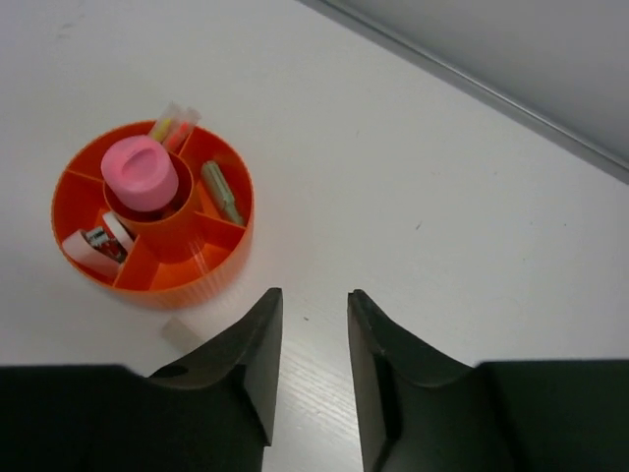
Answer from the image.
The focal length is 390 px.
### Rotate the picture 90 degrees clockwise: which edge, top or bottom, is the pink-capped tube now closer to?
Top

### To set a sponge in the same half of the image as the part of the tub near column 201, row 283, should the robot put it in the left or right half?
Left

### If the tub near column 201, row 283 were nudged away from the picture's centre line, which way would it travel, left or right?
Left

